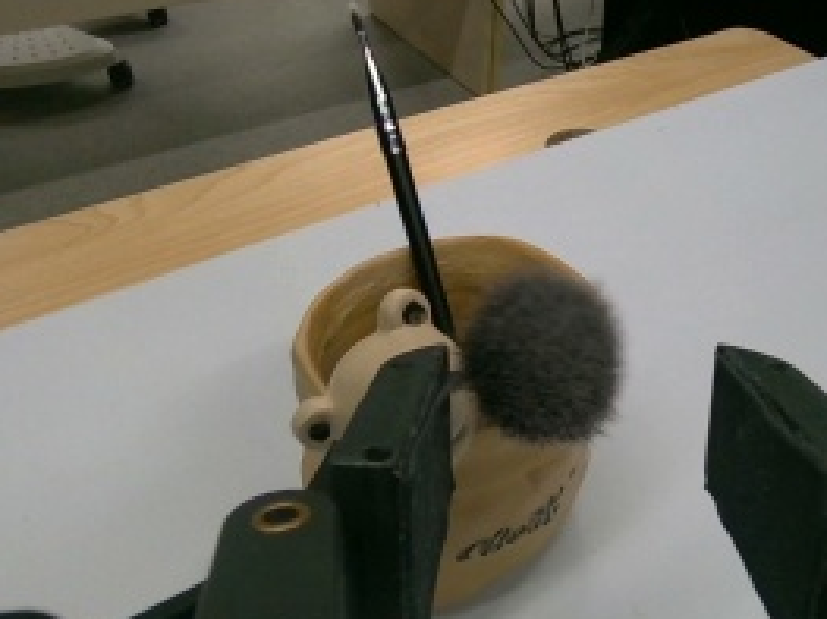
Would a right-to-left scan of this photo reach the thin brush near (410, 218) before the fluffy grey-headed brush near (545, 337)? no
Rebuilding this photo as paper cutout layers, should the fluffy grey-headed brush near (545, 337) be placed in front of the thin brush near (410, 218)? yes
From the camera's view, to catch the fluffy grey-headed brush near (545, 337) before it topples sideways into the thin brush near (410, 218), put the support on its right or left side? left
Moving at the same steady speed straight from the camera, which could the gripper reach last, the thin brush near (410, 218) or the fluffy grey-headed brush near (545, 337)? the thin brush
